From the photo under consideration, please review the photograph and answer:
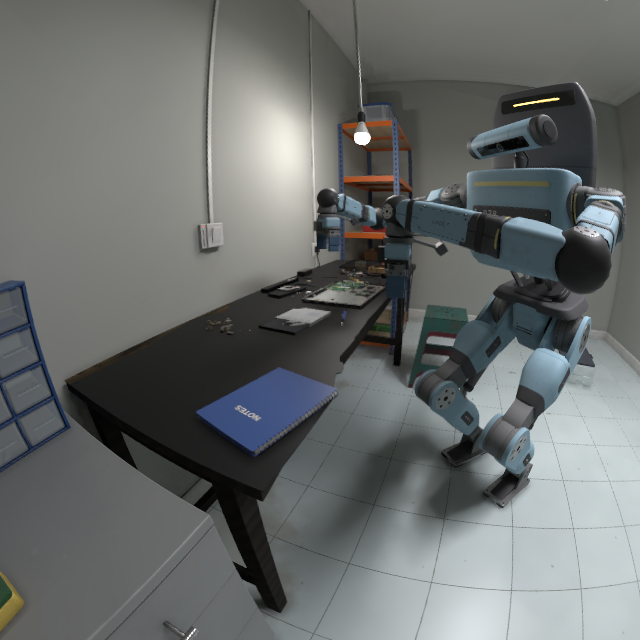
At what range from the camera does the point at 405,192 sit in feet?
9.491

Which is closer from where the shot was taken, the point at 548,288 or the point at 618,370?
the point at 548,288

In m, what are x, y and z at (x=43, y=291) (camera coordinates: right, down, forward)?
(-0.646, -0.067, 0.516)

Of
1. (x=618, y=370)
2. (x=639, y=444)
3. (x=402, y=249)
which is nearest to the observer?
(x=402, y=249)

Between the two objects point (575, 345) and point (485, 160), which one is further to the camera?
point (485, 160)

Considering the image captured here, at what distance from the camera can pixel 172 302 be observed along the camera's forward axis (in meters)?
0.926

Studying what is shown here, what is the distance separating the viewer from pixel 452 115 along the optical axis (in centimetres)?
242.6

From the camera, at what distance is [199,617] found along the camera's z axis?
0.933 feet

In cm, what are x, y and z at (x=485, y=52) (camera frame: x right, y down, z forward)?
(136.8, -221.1, 160.5)

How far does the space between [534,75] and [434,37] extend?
111.6 cm

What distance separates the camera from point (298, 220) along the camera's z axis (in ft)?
5.462

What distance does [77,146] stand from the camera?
515 millimetres

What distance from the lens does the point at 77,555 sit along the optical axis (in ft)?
0.711

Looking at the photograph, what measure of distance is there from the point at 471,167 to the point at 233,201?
8.315 ft

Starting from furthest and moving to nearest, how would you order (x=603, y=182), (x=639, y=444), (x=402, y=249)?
(x=603, y=182)
(x=639, y=444)
(x=402, y=249)

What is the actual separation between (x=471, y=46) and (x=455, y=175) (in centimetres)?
131.5

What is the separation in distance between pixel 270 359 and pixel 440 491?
3.224 ft

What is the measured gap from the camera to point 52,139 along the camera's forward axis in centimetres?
44.4

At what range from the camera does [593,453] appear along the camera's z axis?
3.550 feet

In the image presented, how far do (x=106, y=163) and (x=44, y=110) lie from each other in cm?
24.3

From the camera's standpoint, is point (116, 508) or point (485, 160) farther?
point (485, 160)

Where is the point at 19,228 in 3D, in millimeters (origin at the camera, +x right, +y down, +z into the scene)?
(-665, -202, 430)

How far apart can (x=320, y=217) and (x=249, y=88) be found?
73.5cm
